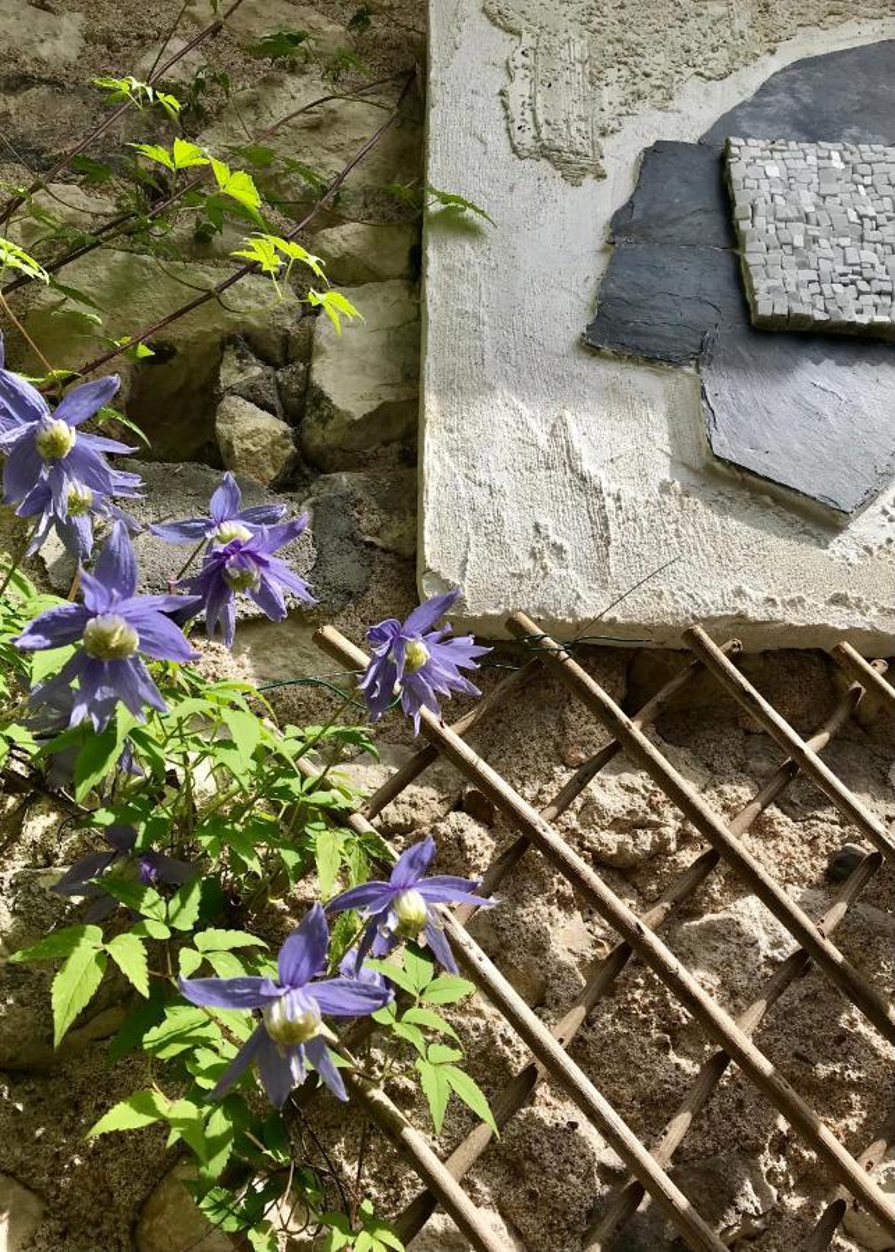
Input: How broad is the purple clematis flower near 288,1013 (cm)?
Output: 8.5 cm
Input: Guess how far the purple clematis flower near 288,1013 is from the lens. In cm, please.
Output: 74.3 cm
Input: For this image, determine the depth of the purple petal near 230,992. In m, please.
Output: 0.744 m
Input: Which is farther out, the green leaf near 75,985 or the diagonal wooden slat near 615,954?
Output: the diagonal wooden slat
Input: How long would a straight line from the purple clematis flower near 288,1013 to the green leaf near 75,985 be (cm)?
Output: 10.6 cm
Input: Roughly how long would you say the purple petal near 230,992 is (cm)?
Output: 4.2 cm
